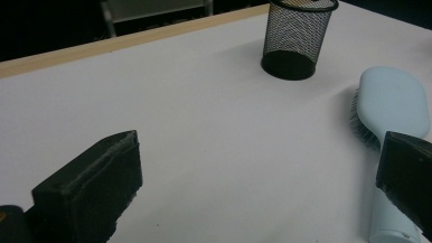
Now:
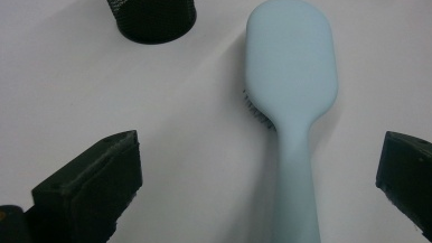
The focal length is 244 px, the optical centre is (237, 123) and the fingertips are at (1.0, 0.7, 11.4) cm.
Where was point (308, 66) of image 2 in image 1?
[407, 107]
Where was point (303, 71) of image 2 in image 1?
[404, 109]
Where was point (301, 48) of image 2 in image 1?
[402, 96]
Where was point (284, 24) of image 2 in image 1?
[390, 80]
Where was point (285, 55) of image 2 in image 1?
[390, 97]
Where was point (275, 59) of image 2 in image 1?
[383, 98]
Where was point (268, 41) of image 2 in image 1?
[377, 87]
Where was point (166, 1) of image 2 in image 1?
[299, 58]
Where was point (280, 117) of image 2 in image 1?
[385, 133]
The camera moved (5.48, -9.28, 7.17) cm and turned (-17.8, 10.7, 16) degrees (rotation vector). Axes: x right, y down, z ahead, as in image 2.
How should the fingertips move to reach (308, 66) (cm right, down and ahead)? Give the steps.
Match in image 1: (407, 107)
Lens distortion: small
Without the rotation = (407, 107) rotated by (17.8, -10.7, -16) degrees = (338, -8)
Shift in y = -8 - 66 = -74 px
Pixels from centre = -8 - 123 = -131 px
Depth = (focal length * move down - pixels from centre * move ahead) / shift = (244 * (-9.28) - (-131) * 7.17) / (-74) = (-2264.32 - (-939.27)) / (-74) = -1325.05 / (-74) = 17.9 cm
Right of the camera = (x - centre x) * depth / focal length = (308 - 237) * 17.9 / 244 = 5.2 cm
Down from the camera = (y - centre y) * depth / focal length = (66 - 123) * 17.9 / 244 = -4.2 cm
Offset = (right, down, depth) - fingertips = (5.2, -4.2, 17.9) - (1.0, 0.7, 11.4) = (4.2, -4.9, 6.5) cm
Between the fingers? no
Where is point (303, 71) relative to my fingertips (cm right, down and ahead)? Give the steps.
Match in image 1: (404, 109)
Lens distortion: small
Without the rotation = (404, 109) rotated by (17.8, -10.7, -16) degrees = (336, -5)
Shift in y = -5 - 71 = -76 px
Pixels from centre = -5 - 123 = -128 px
Depth = (focal length * move down - pixels from centre * move ahead) / shift = (244 * (-9.28) - (-128) * 7.17) / (-76) = (-2264.32 - (-917.76)) / (-76) = -1346.56 / (-76) = 17.7 cm
Right of the camera = (x - centre x) * depth / focal length = (303 - 237) * 17.7 / 244 = 4.8 cm
Down from the camera = (y - centre y) * depth / focal length = (71 - 123) * 17.7 / 244 = -3.8 cm
Offset = (right, down, depth) - fingertips = (4.8, -3.8, 17.7) - (1.0, 0.7, 11.4) = (3.8, -4.5, 6.3) cm
Between the fingers? no
